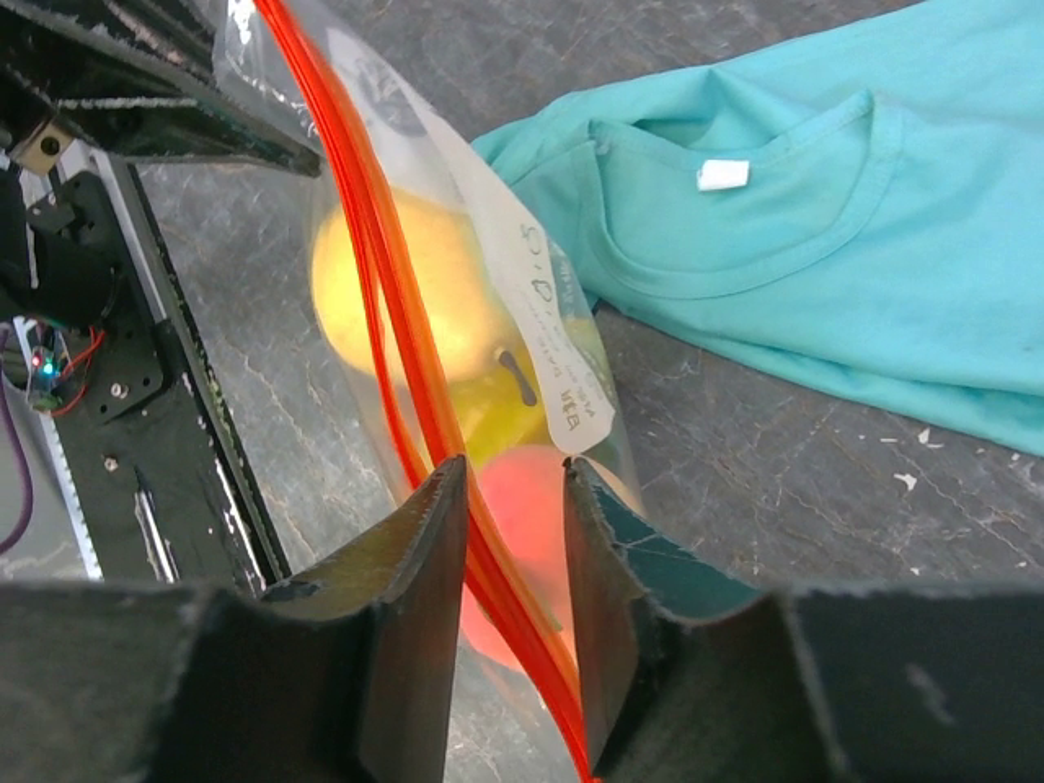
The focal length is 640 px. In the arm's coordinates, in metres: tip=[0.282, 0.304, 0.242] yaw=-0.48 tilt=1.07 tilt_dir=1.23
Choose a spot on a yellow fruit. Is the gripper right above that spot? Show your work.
Yellow fruit: at (468, 318)
Going straight down, the gripper lands at: (609, 484)
Error right in the picture ~ -0.027 m
Error up in the picture ~ 0.050 m
Picture right, in the arm's axes = (cos(yaw), sin(yaw)) = (cos(-0.48), sin(-0.48)) = (0.887, -0.462)
Picture up, in the arm's axes = (-sin(yaw), cos(yaw)) = (0.462, 0.887)
Move = error right * picture right + error up * picture up = -0.027 * (0.887, -0.462) + 0.050 * (0.462, 0.887) = (-0.001, 0.057) m
New position = tip + move = (0.282, 0.304) + (-0.001, 0.057) = (0.281, 0.361) m
Length of the move = sqrt((-0.001)**2 + 0.057**2) = 0.057 m
Lined up (within 0.02 m)? 0.057 >= 0.02, so no
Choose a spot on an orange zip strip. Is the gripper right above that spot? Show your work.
Orange zip strip: at (382, 256)
Going straight down, the gripper lands at: (609, 484)
Error right in the picture ~ -0.030 m
Error up in the picture ~ 0.050 m
Picture right, in the arm's axes = (cos(yaw), sin(yaw)) = (cos(-0.48), sin(-0.48)) = (0.887, -0.462)
Picture up, in the arm's axes = (-sin(yaw), cos(yaw)) = (0.462, 0.887)
Move = error right * picture right + error up * picture up = -0.030 * (0.887, -0.462) + 0.050 * (0.462, 0.887) = (-0.004, 0.058) m
New position = tip + move = (0.282, 0.304) + (-0.004, 0.058) = (0.278, 0.362) m
Length of the move = sqrt((-0.004)**2 + 0.058**2) = 0.058 m
Lined up (within 0.02 m)? 0.058 >= 0.02, so no
